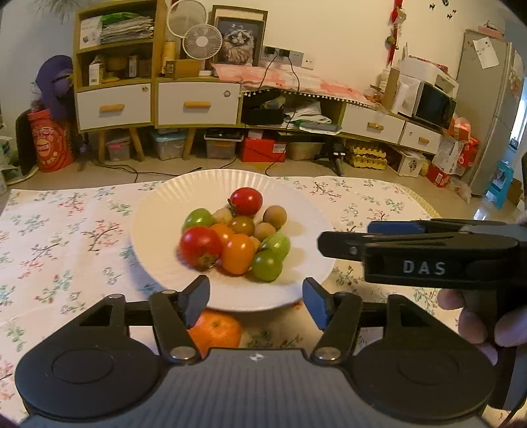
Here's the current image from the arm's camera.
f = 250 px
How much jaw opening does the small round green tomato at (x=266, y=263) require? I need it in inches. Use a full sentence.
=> A grasp on the small round green tomato at (x=266, y=263) requires a jaw opening of about 1.1 inches.
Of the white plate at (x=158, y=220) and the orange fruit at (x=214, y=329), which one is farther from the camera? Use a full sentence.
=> Of the orange fruit at (x=214, y=329) and the white plate at (x=158, y=220), the more distant from the viewpoint is the white plate.
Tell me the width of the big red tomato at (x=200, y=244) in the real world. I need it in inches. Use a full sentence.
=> The big red tomato at (x=200, y=244) is approximately 1.5 inches in width.
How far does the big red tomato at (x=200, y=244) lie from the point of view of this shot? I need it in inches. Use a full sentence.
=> The depth of the big red tomato at (x=200, y=244) is 8.3 inches.
